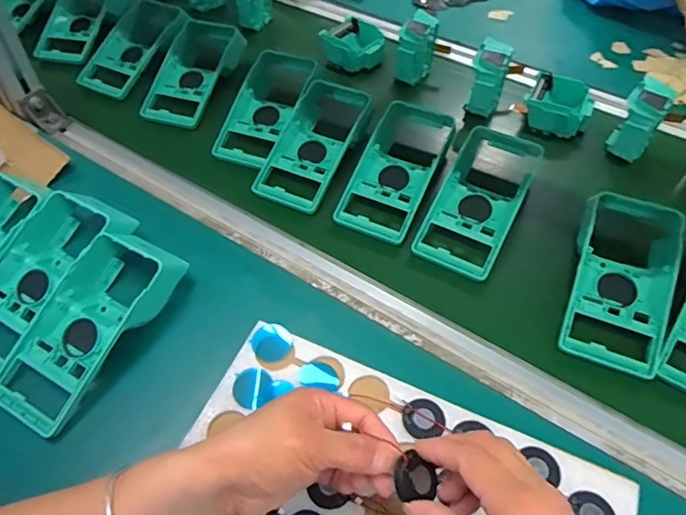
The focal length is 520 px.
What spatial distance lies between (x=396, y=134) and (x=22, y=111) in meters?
0.475

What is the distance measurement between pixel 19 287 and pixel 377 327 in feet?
1.149

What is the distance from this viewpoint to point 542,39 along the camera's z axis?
0.827 m

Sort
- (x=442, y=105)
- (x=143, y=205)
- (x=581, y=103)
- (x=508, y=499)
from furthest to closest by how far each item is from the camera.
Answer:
(x=442, y=105) > (x=581, y=103) > (x=143, y=205) > (x=508, y=499)

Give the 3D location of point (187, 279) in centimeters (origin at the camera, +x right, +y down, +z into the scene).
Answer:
(-15.6, 2.2, 51.6)

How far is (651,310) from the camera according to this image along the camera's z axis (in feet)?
1.626

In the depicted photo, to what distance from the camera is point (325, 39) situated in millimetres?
745

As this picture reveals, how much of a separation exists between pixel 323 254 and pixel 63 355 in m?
0.265

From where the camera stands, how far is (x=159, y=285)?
46.5 cm

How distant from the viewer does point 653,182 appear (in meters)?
0.662

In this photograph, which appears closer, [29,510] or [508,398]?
[29,510]

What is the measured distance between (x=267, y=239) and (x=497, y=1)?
636 millimetres

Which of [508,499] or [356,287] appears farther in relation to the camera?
[356,287]

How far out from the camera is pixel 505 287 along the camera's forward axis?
54.4 cm

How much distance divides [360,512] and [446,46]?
60.6cm

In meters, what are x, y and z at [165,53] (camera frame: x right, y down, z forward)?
(-0.249, -0.285, 0.716)

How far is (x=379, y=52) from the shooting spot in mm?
757

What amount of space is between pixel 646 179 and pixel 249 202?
483mm

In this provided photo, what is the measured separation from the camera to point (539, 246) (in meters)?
0.575

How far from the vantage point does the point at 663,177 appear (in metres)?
0.661

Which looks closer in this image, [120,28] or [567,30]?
[120,28]

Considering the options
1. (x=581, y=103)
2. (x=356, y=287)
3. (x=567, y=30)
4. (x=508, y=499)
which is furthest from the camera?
(x=567, y=30)

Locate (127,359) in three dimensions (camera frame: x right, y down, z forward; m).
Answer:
(-0.197, 0.093, 0.464)
